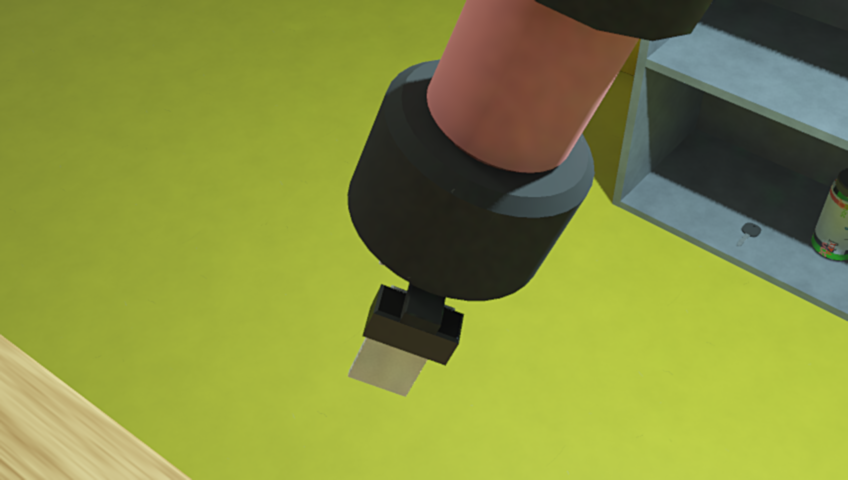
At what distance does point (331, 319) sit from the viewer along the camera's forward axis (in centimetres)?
136.3

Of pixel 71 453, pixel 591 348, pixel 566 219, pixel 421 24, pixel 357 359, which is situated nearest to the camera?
pixel 566 219

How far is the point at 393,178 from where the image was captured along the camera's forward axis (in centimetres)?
29.1

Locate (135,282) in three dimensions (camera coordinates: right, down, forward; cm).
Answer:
(-43.0, 6.3, 141.8)

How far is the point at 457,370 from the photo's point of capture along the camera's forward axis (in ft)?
4.250

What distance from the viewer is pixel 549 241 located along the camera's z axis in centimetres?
30.4

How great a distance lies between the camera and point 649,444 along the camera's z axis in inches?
47.59

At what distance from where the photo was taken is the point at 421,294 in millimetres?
312

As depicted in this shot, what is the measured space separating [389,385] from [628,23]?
0.171m

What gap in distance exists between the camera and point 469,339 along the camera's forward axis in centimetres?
133.4

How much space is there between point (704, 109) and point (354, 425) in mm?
825

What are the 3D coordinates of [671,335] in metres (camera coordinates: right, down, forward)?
(0.348, 0.134, 1.336)

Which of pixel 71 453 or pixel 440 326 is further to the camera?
pixel 71 453

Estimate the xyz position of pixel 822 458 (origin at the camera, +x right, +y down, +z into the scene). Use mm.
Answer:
(499, 274, 1192)

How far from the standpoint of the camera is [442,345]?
31.4 cm

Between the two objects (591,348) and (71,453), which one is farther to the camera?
(591,348)

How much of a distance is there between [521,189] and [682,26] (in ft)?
0.223

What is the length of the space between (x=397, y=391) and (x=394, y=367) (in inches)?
0.55

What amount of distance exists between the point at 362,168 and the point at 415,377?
0.273ft

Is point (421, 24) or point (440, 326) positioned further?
point (421, 24)

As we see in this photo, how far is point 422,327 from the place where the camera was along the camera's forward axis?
308 millimetres

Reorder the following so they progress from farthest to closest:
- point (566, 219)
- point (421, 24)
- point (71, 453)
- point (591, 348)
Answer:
point (421, 24) → point (591, 348) → point (71, 453) → point (566, 219)
